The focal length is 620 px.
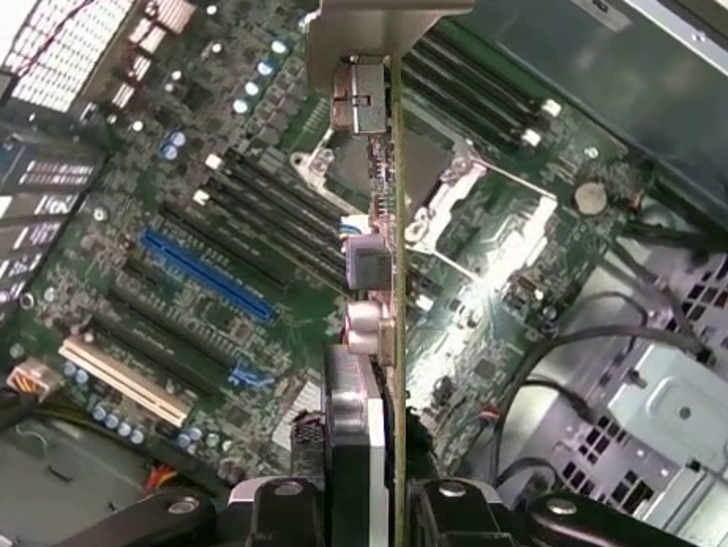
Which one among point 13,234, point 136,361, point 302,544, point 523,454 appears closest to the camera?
point 302,544

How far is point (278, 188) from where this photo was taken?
0.37 m

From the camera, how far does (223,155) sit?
35.5 cm

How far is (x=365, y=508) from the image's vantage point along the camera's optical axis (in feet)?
0.42

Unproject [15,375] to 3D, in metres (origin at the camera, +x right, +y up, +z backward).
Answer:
(-0.203, -0.059, -0.351)

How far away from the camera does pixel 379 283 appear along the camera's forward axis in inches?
5.78

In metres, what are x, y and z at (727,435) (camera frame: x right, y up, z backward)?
(0.183, -0.082, -0.325)

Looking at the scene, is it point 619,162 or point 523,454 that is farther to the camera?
point 523,454

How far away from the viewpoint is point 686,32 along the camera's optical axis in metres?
0.23

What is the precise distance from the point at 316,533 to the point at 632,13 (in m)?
0.22

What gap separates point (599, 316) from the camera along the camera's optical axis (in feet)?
1.32

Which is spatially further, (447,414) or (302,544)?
(447,414)

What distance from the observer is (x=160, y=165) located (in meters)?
0.36

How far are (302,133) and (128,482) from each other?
0.23m

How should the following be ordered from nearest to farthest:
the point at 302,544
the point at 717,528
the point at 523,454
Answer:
the point at 302,544
the point at 717,528
the point at 523,454

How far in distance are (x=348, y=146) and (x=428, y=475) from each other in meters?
0.27

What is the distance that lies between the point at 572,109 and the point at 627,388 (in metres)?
0.17

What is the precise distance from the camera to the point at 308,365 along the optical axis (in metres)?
0.39

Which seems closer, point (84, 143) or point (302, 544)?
point (302, 544)

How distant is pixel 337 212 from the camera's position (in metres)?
0.38

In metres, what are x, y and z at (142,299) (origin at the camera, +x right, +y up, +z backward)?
(-0.135, -0.016, -0.374)

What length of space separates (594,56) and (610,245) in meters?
0.14

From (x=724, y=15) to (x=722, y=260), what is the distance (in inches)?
8.23
